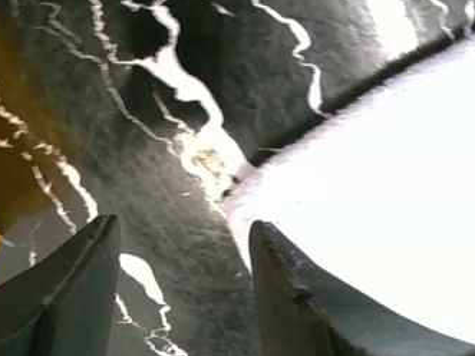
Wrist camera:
* **Euclidean distance to the towel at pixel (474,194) from fingertips:** 10.7 centimetres.
